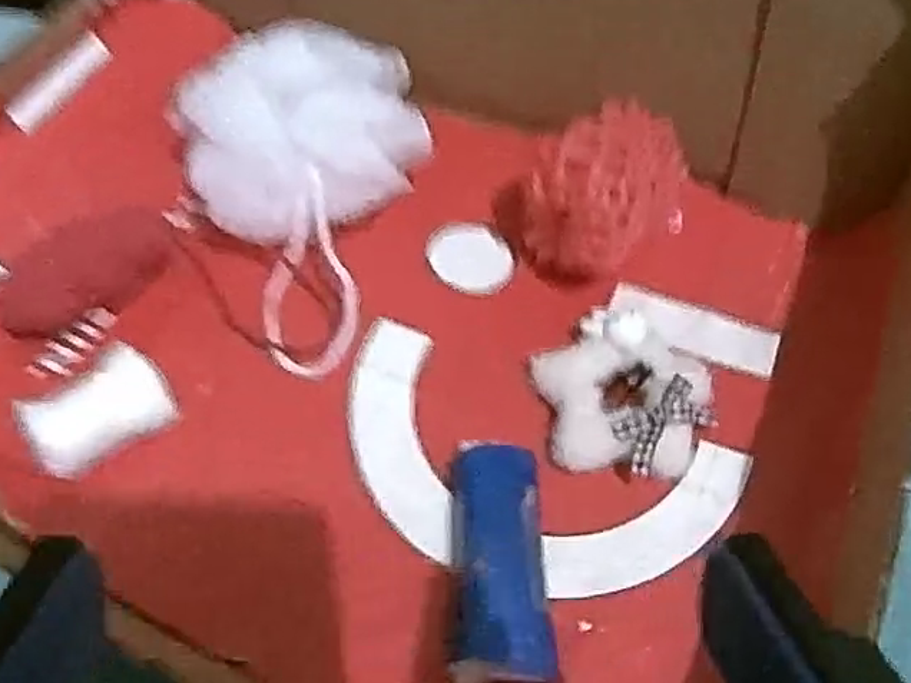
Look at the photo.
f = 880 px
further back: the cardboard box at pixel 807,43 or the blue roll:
The cardboard box
